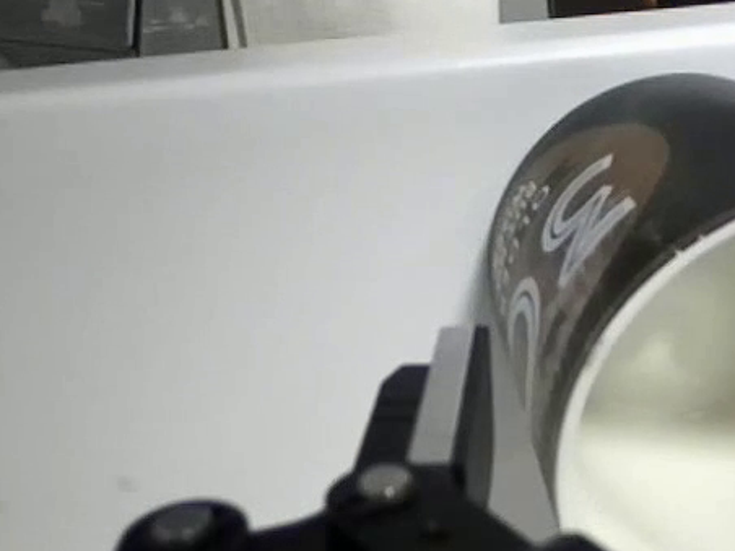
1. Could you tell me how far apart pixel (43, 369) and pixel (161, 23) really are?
20.1 centimetres
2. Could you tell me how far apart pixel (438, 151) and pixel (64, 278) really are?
8.3 centimetres
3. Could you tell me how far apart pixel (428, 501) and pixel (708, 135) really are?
10.4 centimetres
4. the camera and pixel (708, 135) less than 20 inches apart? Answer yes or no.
yes
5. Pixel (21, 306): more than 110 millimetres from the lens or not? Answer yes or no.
yes
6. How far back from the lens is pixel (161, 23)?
42.5 centimetres
